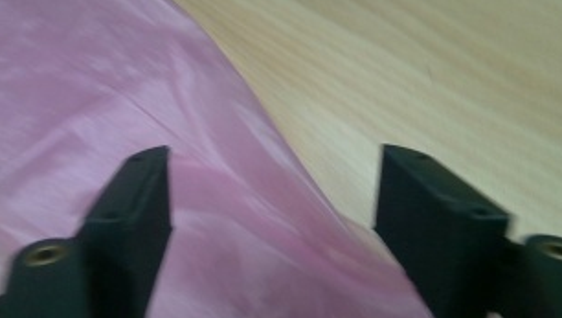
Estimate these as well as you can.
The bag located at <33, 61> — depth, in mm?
173

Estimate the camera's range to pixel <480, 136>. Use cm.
17.1

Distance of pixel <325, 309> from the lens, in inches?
5.3

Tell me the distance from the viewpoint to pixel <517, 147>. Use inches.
6.7

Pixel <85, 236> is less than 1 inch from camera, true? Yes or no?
No

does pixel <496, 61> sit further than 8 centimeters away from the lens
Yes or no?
Yes

